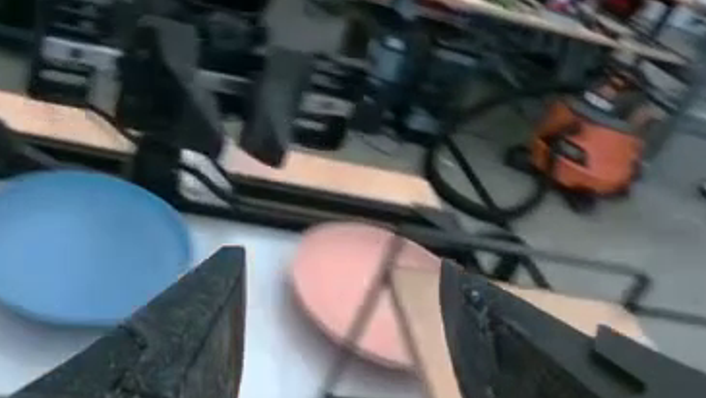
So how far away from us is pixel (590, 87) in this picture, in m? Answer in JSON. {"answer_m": 3.114}
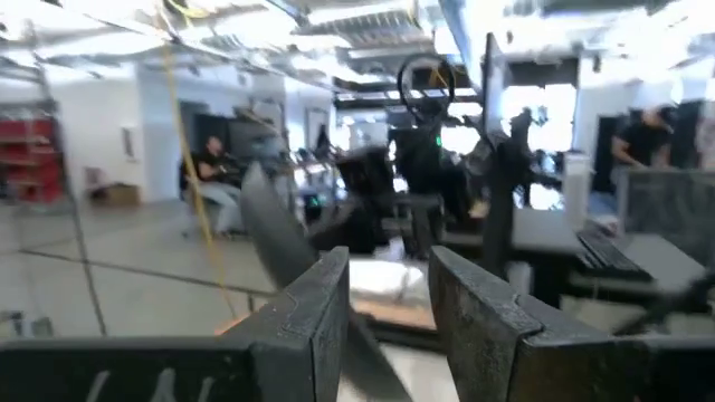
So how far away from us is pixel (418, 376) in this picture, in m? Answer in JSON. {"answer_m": 0.638}
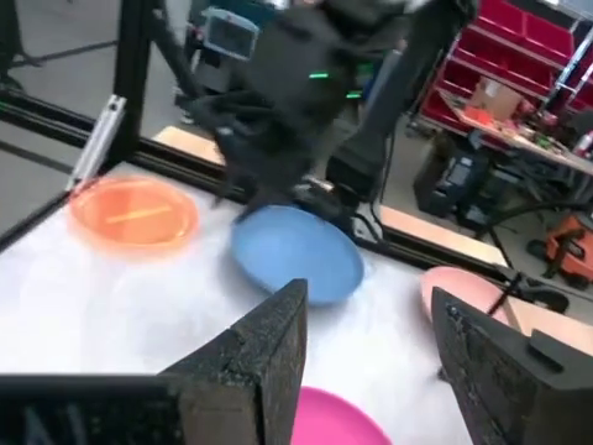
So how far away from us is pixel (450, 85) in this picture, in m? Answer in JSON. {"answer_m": 3.810}
